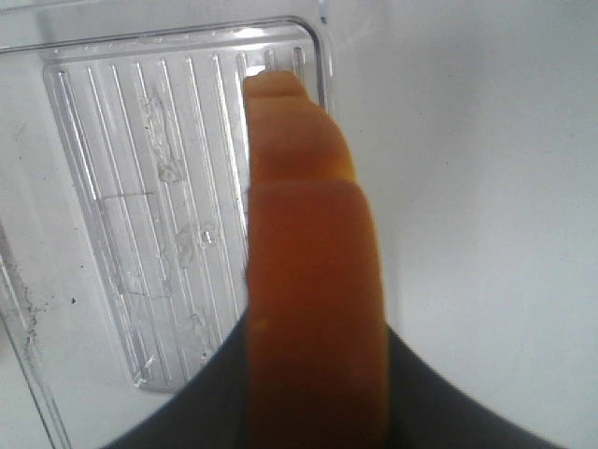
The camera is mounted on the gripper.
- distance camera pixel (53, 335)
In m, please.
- About 0.255 metres.
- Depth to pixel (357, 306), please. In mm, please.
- About 65 millimetres.
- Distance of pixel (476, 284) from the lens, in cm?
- About 19.7 centimetres.
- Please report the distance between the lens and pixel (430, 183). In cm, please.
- About 18.4 centimetres.
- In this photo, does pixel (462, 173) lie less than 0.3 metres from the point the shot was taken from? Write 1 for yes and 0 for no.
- 1
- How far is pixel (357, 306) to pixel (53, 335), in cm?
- About 24.3 centimetres.
